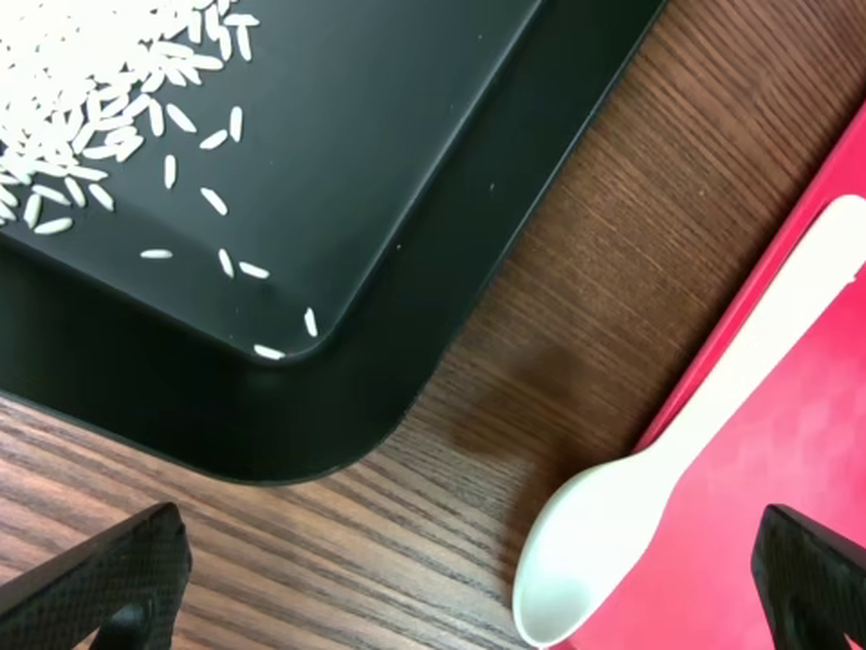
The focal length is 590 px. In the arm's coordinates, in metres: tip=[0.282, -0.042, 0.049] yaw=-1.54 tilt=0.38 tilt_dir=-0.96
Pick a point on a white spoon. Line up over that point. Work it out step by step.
White spoon: at (596, 522)
Going straight down, the gripper lands at: (396, 400)
Gap right in the picture ~ 0.057 m
Gap up in the picture ~ -0.043 m
Picture right, in the arm's axes = (cos(yaw), sin(yaw)) = (cos(-1.54), sin(-1.54)) = (0.031, -1.000)
Picture up, in the arm's axes = (-sin(yaw), cos(yaw)) = (1.000, 0.031)
Move = gap right * picture right + gap up * picture up = 0.057 * (0.031, -1.000) + (-0.043) * (1.000, 0.031) = (-0.041, -0.058) m
New position = tip + move = (0.282, -0.042) + (-0.041, -0.058) = (0.241, -0.100) m
Distance to move = sqrt((-0.041)**2 + (-0.058)**2) = 0.071 m
Lined up before moving (within 0.02 m)? 0.071 >= 0.02, so no
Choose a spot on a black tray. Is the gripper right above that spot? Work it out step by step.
Black tray: at (8, 318)
Going straight down, the gripper lands at: (396, 400)
Gap right in the picture ~ -0.071 m
Gap up in the picture ~ 0.032 m
Picture right, in the arm's axes = (cos(yaw), sin(yaw)) = (cos(-1.54), sin(-1.54)) = (0.031, -1.000)
Picture up, in the arm's axes = (-sin(yaw), cos(yaw)) = (1.000, 0.031)
Move = gap right * picture right + gap up * picture up = -0.071 * (0.031, -1.000) + 0.032 * (1.000, 0.031) = (0.030, 0.072) m
New position = tip + move = (0.282, -0.042) + (0.030, 0.072) = (0.312, 0.030) m
Distance to move = sqrt(0.030**2 + 0.072**2) = 0.078 m
Lined up (within 0.02 m)? 0.078 >= 0.02, so no
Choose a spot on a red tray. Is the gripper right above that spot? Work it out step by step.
Red tray: at (832, 443)
Going straight down, the gripper lands at: (396, 400)
Gap right in the picture ~ 0.156 m
Gap up in the picture ~ -0.035 m
Picture right, in the arm's axes = (cos(yaw), sin(yaw)) = (cos(-1.54), sin(-1.54)) = (0.031, -1.000)
Picture up, in the arm's axes = (-sin(yaw), cos(yaw)) = (1.000, 0.031)
Move = gap right * picture right + gap up * picture up = 0.156 * (0.031, -1.000) + (-0.035) * (1.000, 0.031) = (-0.030, -0.157) m
New position = tip + move = (0.282, -0.042) + (-0.030, -0.157) = (0.252, -0.199) m
Distance to move = sqrt((-0.030)**2 + (-0.157)**2) = 0.160 m
Lined up (within 0.02 m)? 0.160 >= 0.02, so no
